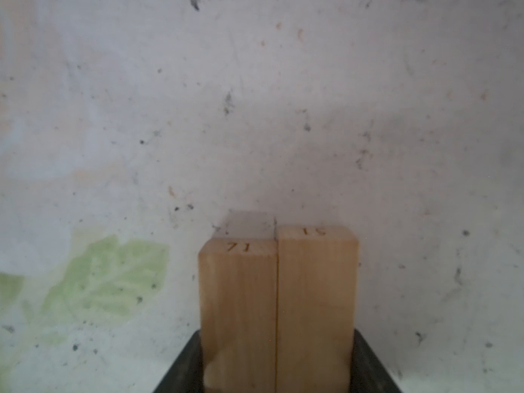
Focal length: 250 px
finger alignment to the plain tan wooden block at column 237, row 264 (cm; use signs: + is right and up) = (-1, 4)
